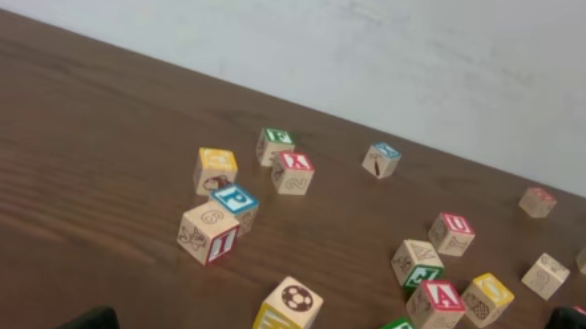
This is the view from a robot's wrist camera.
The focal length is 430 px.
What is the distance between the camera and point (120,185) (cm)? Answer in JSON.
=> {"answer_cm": 36.2}
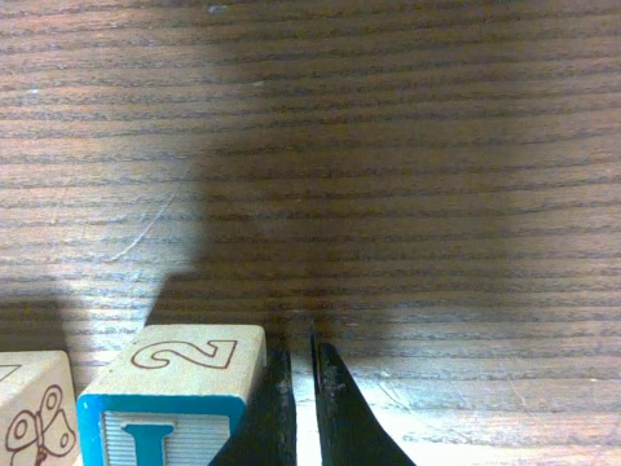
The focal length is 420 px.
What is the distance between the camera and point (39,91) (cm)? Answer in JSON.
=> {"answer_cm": 8.9}
